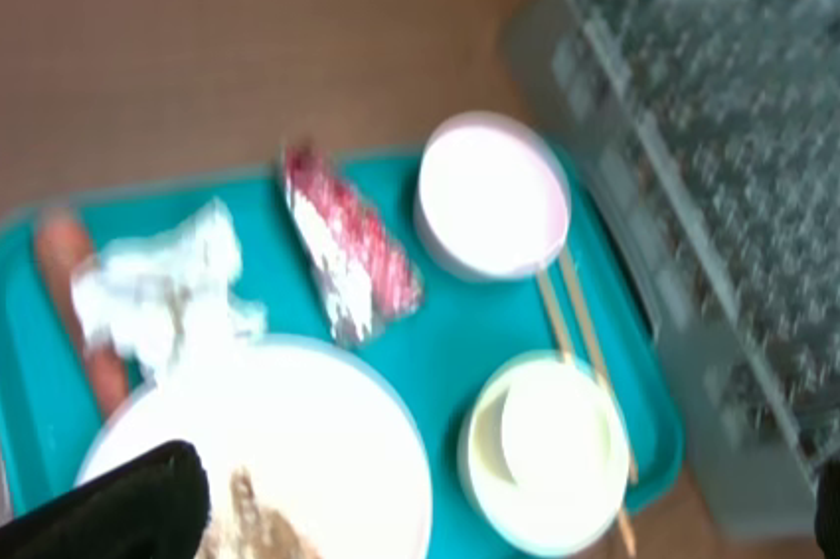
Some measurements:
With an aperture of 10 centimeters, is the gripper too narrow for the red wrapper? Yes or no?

No

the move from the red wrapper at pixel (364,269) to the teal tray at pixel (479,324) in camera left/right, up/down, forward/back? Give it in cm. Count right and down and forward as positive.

7.0, 4.3, 6.3

